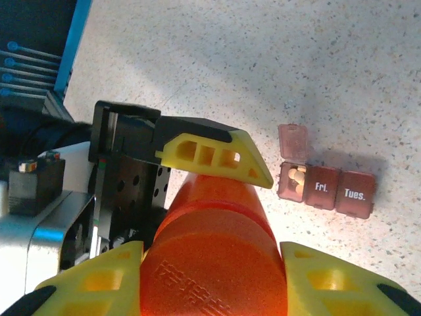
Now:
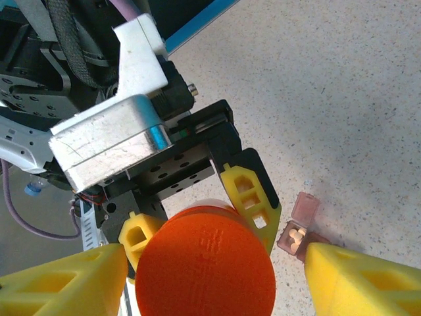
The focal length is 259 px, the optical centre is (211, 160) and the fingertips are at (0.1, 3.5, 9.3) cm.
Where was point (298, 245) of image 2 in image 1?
[302, 187]
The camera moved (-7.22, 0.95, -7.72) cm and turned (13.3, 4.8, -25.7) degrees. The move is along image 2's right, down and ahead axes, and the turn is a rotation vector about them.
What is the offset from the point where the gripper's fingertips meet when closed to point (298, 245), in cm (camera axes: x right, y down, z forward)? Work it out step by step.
Match in image 1: (302, 187)
Lens distortion: small
Corrected for the turn = (302, 187) rotated by (-13.3, -4.8, 25.7) degrees = (249, 282)
Disparity in x = 249 - 298 = -49 px
Pixels from centre = 249 - 211 = 38 px
Depth = (focal length * move right - pixels from centre * move ahead) / disparity = (259 * (-7.22) - 38 * (-7.72)) / (-49) = (-1869.98 - (-293.36)) / (-49) = -1576.62 / (-49) = 32.2 cm
Right of the camera ~ 10.9 cm
Down from the camera ~ 10.7 cm
From the fingertips = (right, down, depth) - fingertips = (10.9, 10.7, 32.2) - (0.1, 3.5, 9.3) = (10.8, 7.2, 22.9) cm
Between the fingers? no
